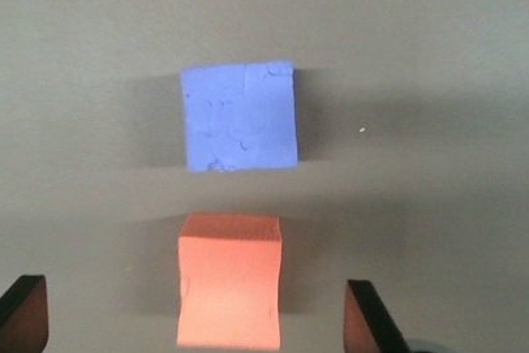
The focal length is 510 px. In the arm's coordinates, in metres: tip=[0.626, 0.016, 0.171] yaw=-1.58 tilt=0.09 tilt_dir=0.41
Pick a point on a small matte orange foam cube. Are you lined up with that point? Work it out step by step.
Small matte orange foam cube: pixel (228, 253)
Going straight down, the gripper lands at: (223, 207)
Offset right in the image ≈ 0.005 m
Offset up in the image ≈ -0.016 m
Image right, in the arm's axes = (cos(yaw), sin(yaw)) = (cos(-1.58), sin(-1.58)) = (-0.009, -1.000)
Image up, in the arm's axes = (-sin(yaw), cos(yaw)) = (1.000, -0.009)
Move = offset right · image right + offset up · image up = 0.005 · (-0.009, -1.000) + (-0.016) · (1.000, -0.009) = (-0.016, -0.005) m
Goal = tip + move = (0.626, 0.016) + (-0.016, -0.005) = (0.610, 0.011) m
Distance to move = √((-0.016)² + (-0.005)²) = 0.017 m
Lined up (within 0.02 m)? 0.017 < 0.02, so yes
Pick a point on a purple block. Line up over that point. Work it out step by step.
Purple block: pixel (240, 123)
Going straight down, the gripper lands at: (223, 207)
Offset right in the image ≈ 0.013 m
Offset up in the image ≈ 0.057 m
Image right, in the arm's axes = (cos(yaw), sin(yaw)) = (cos(-1.58), sin(-1.58)) = (-0.009, -1.000)
Image up, in the arm's axes = (-sin(yaw), cos(yaw)) = (1.000, -0.009)
Move = offset right · image right + offset up · image up = 0.013 · (-0.009, -1.000) + 0.057 · (1.000, -0.009) = (0.057, -0.014) m
Goal = tip + move = (0.626, 0.016) + (0.057, -0.014) = (0.683, 0.002) m
Distance to move = √(0.057² + (-0.014)²) = 0.059 m
Lined up before the move (within 0.02 m)? 0.059 ≥ 0.02, so no
